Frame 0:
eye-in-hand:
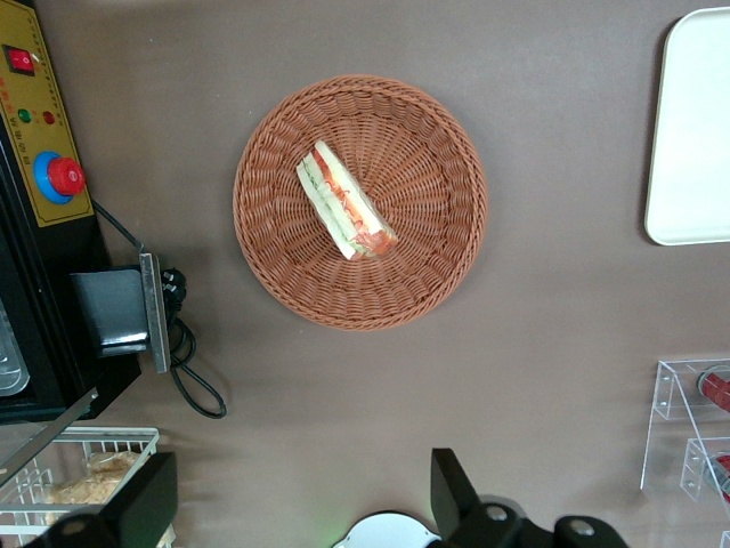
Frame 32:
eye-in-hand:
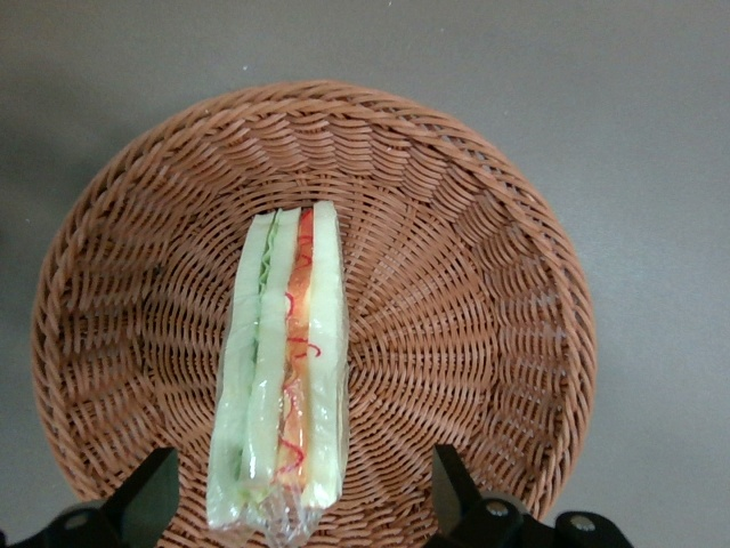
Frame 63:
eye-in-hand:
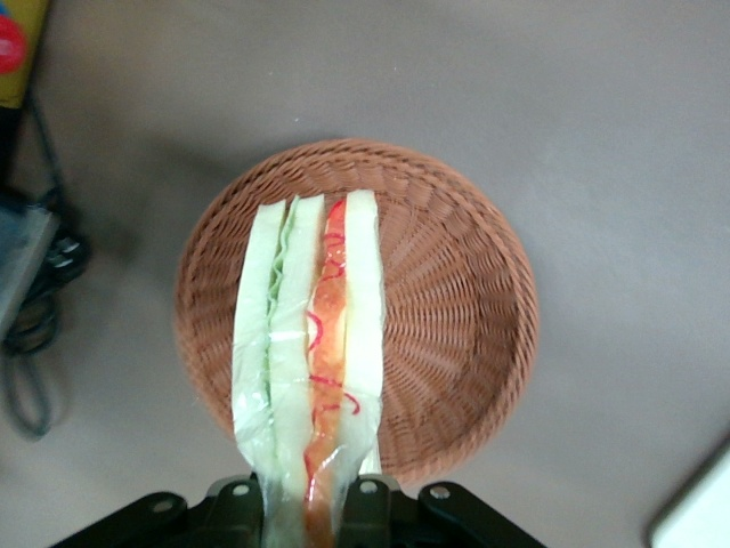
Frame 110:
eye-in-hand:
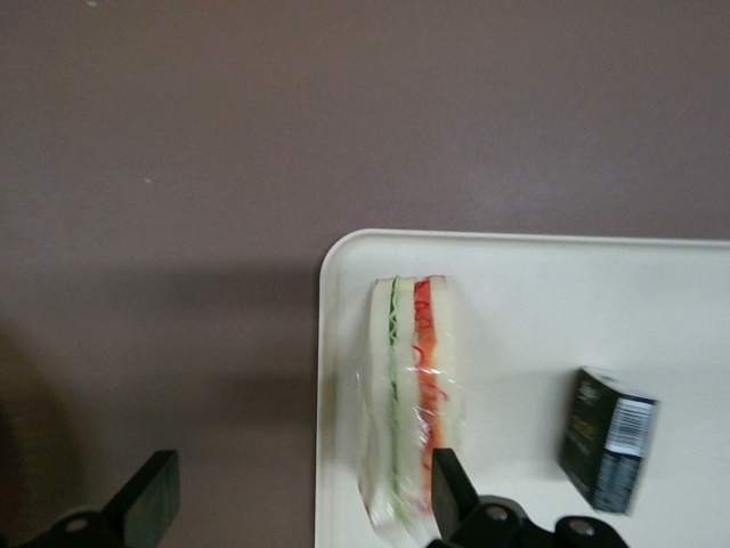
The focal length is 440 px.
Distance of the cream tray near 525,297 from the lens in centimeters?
29.8cm

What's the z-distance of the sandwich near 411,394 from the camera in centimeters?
24.0cm

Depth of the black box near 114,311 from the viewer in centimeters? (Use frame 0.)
54.0cm

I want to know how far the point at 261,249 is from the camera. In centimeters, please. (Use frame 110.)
30.4cm

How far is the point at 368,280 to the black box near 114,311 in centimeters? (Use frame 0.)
31.7cm

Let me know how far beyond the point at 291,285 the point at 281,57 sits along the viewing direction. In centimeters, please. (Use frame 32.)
5.6cm

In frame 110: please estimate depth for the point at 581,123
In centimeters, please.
28.8cm

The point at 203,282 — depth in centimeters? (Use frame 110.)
30.8cm

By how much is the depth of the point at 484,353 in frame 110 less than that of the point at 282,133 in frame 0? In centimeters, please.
19.8cm

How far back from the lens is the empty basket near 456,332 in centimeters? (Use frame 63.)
38.6cm

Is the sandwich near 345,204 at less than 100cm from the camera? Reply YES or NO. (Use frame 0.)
YES

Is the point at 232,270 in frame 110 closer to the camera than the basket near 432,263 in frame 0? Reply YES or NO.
YES

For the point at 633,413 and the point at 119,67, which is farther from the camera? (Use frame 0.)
the point at 633,413

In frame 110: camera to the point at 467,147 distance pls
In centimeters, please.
29.2cm

